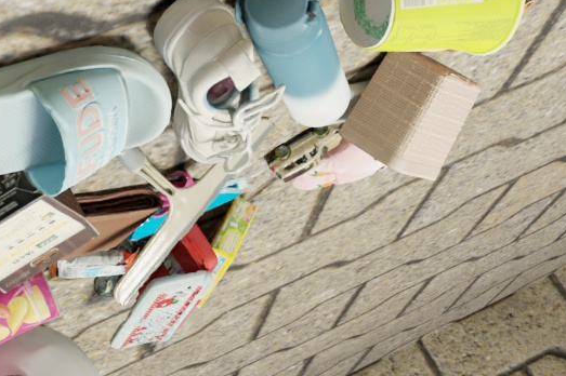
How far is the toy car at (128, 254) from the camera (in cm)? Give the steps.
Edge pixels: (133, 240), (96, 296)
Actual size ≈ 7.9 cm
Size in pixels = √((133 - 96)² + (296 - 240)²) = 67 px
Focal length ≈ 990 px
Depth = focal length × actual size / size in pixels = 990 × 7.9 / 67 = 116.7 cm
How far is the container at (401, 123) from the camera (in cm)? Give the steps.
Edge pixels: (440, 62), (385, 165)
Actual size ≈ 12.1 cm
Size in pixels = √((440 - 385)² + (165 - 62)²) = 117 px
Depth = focal length × actual size / size in pixels = 990 × 12.1 / 117 = 102.4 cm
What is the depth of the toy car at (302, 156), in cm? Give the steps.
Edge pixels: (269, 167), (339, 125)
Actual size ≈ 9.3 cm
Size in pixels = √((339 - 269)² + (167 - 125)²) = 82 px
Depth = focal length × actual size / size in pixels = 990 × 9.3 / 82 = 112.3 cm
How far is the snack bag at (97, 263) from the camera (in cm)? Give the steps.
Edge pixels: (49, 271), (132, 260)
Actual size ≈ 9.2 cm
Size in pixels = √((132 - 49)² + (271 - 260)²) = 84 px
Depth = focal length × actual size / size in pixels = 990 × 9.2 / 84 = 108.4 cm
